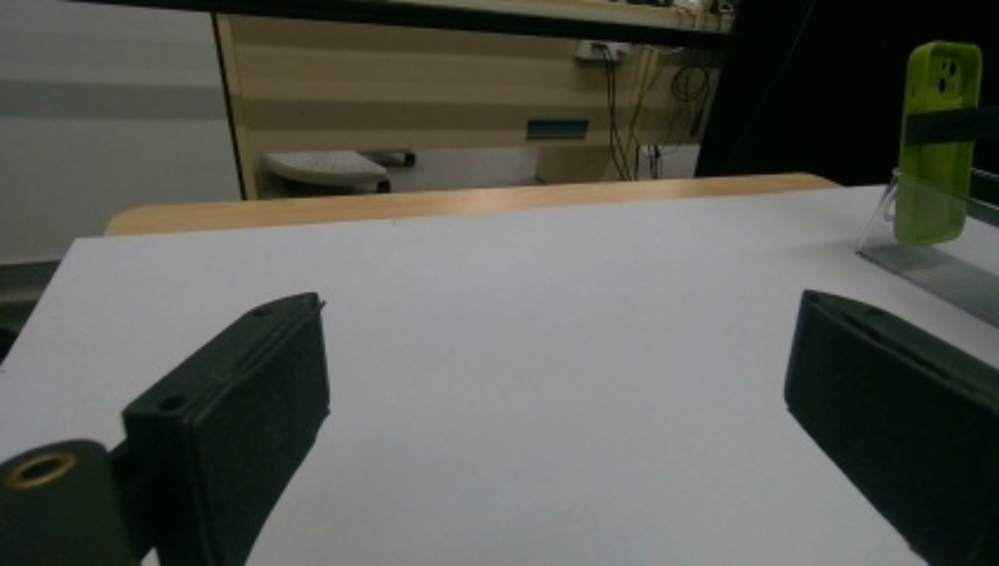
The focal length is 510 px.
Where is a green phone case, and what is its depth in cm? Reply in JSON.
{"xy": [945, 64], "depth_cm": 38.2}
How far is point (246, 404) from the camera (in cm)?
6.7
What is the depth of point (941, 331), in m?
0.338
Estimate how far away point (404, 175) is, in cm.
212.2
